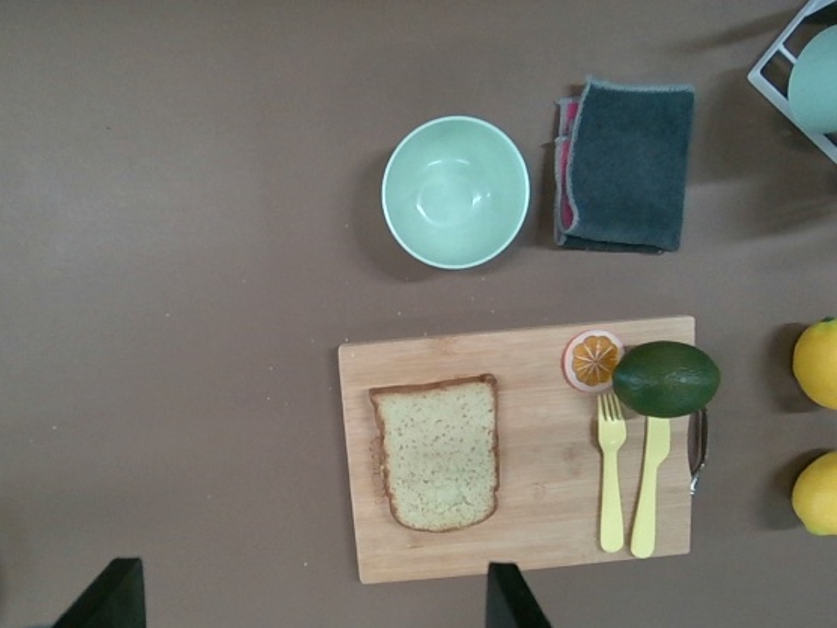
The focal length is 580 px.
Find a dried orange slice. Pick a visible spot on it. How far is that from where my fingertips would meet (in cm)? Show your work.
Where the fingertips would meet: pixel (320, 575), depth ≈ 16.4 cm
Dried orange slice: pixel (593, 353), depth ≈ 52.8 cm
Ahead = object depth - fingertip depth = 52.8 - 16.4 = 36.4 cm
Right of the fingertips ≈ 22.4 cm
Down from the fingertips ≈ -6.9 cm
Total distance = √(ahead² + right² + down²) = √(36.4² + 22.4² + (-6.9)²) = 43.3 cm
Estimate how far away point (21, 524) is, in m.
0.57
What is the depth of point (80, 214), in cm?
52.2
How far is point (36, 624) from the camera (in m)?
0.59
